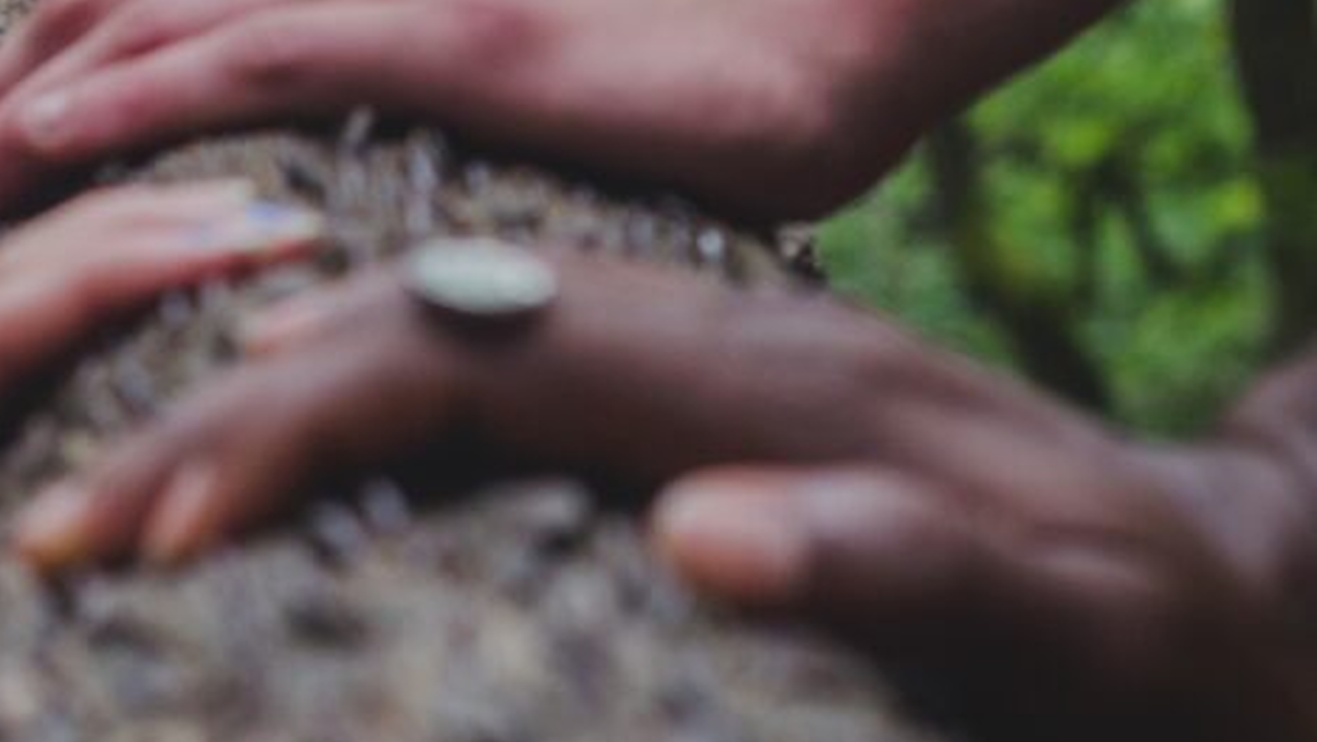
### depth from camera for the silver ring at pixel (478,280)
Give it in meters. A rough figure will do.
0.44 m

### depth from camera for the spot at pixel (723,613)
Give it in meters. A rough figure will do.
0.43 m

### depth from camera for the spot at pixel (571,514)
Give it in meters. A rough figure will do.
0.44 m

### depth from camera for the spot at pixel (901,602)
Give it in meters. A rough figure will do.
0.42 m

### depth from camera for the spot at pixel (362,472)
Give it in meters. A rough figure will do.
0.44 m

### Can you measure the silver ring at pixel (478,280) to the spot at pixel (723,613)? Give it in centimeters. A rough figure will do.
5 cm

